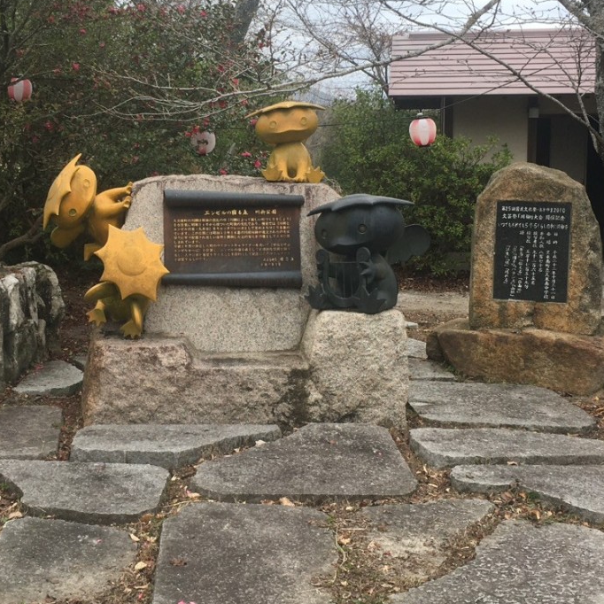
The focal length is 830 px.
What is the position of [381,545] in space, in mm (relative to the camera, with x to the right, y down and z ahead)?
(266, 825, 2888)

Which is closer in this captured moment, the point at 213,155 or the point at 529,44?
the point at 529,44

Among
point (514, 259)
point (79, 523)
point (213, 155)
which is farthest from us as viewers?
point (213, 155)

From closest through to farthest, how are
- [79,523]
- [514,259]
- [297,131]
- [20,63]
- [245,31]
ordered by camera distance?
[79,523]
[297,131]
[514,259]
[20,63]
[245,31]

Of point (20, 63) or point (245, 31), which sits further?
point (245, 31)

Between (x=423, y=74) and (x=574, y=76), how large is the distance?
6.43ft

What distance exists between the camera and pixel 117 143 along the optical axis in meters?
7.41

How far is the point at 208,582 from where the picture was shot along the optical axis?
257 cm

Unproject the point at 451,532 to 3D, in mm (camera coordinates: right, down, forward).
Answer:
(521, 808, 3004)

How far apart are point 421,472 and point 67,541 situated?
62.0 inches

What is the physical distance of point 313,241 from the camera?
4.73 meters

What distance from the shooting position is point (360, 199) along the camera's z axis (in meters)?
4.29

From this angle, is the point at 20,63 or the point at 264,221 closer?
the point at 264,221

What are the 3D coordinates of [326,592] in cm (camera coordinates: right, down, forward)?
(7, 87, 256)

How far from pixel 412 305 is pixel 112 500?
265 inches

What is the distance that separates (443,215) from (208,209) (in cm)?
702

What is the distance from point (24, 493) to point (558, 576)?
6.35 feet

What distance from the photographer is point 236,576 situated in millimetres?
2602

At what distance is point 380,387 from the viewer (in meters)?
4.31

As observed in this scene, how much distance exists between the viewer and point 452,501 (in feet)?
10.8

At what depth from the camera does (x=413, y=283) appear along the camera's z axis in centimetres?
1128

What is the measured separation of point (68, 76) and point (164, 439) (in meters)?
4.45

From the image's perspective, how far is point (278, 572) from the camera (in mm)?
2645
